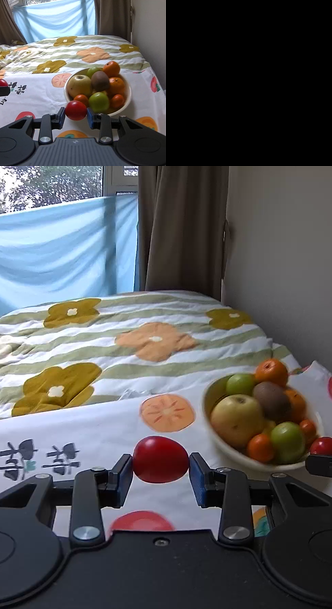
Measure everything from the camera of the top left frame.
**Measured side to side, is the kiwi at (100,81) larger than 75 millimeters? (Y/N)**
N.

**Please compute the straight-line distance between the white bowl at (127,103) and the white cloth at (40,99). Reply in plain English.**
Close to 260 millimeters.

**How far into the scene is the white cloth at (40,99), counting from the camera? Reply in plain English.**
The white cloth at (40,99) sits about 324 millimeters away.

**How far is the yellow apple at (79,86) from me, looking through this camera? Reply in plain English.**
Maybe 268 millimeters.

